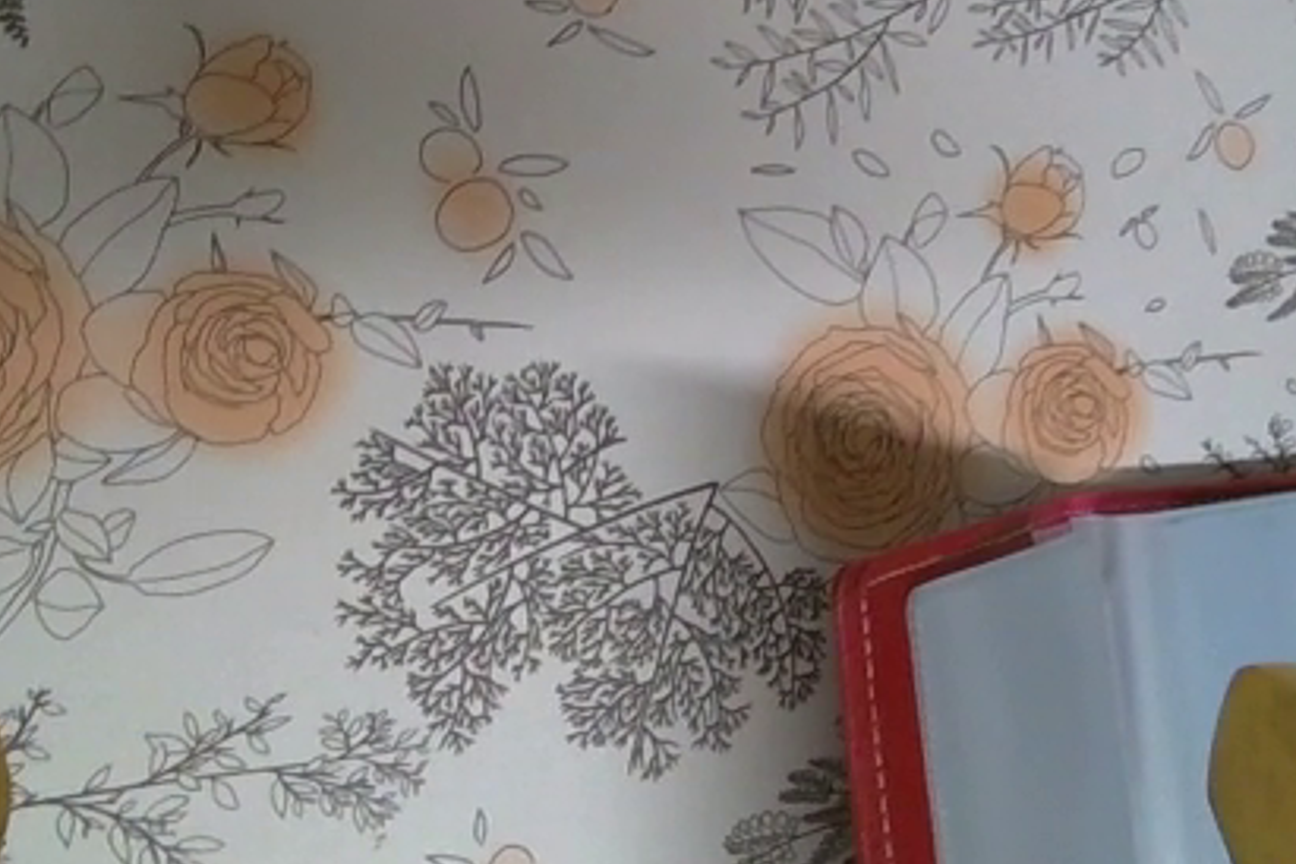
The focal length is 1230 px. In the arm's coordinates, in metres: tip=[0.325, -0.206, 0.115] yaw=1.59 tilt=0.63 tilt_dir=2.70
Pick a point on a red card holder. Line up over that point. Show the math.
Red card holder: pixel (871, 607)
Where the gripper would land: (402, 569)
Gap right in the image ~ 0.058 m
Gap up in the image ~ -0.004 m
Image right, in the arm's axes = (cos(yaw), sin(yaw)) = (cos(1.59), sin(1.59)) = (-0.019, 1.000)
Image up, in the arm's axes = (-sin(yaw), cos(yaw)) = (-1.000, -0.019)
Move = gap right * image right + gap up * image up = 0.058 * (-0.019, 1.000) + (-0.004) * (-1.000, -0.019) = (0.003, 0.058) m
New position = tip + move = (0.325, -0.206) + (0.003, 0.058) = (0.328, -0.148) m
Distance to move = sqrt(0.003**2 + 0.058**2) = 0.058 m
Lined up before the move (within 0.02 m)? 0.058 >= 0.02, so no
